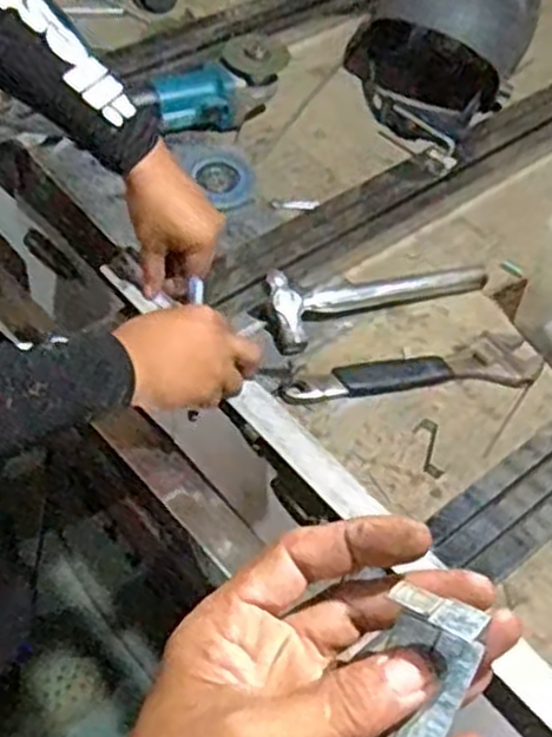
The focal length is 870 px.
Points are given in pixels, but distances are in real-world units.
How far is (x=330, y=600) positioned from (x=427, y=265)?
0.81m

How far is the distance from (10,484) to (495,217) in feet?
2.27

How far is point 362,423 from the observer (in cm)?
90.3

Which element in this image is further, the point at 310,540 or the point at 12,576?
the point at 12,576

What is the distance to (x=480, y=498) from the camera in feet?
2.74

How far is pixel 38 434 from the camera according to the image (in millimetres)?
627

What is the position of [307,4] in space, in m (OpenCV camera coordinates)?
(0.045, -0.517, 1.340)

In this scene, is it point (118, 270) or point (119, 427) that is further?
point (118, 270)

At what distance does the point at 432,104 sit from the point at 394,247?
29.2 cm

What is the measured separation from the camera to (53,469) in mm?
1078

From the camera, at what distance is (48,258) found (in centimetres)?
124.2

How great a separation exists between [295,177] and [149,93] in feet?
0.67

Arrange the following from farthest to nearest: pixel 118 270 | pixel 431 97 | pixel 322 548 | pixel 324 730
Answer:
pixel 431 97 → pixel 118 270 → pixel 322 548 → pixel 324 730

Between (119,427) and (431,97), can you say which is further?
(431,97)

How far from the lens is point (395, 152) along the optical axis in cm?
119.6

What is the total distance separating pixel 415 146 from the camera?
120.7cm

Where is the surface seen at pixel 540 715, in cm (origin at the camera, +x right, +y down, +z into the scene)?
(22.0, 28.7, 69.1)

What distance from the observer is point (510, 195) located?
3.800ft

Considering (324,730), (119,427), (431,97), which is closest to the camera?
(324,730)

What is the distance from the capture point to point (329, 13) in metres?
1.35

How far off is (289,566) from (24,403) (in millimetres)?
342

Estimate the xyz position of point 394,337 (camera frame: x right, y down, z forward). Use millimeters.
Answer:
(133, -31, 994)

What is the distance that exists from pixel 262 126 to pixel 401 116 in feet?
0.60
